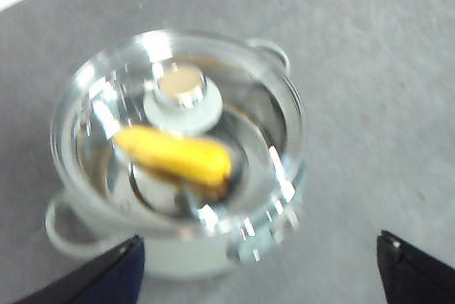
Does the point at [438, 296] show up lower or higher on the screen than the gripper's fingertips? Lower
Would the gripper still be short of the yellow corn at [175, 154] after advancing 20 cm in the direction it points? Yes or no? Yes
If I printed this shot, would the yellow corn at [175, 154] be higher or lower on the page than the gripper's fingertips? Higher
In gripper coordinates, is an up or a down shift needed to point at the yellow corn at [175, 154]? down
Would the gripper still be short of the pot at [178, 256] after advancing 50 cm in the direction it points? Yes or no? No
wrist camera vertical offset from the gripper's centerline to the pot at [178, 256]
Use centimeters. down 15.5
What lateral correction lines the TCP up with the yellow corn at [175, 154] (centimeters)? left 9.4
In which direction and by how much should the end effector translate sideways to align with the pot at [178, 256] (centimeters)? left 7.7
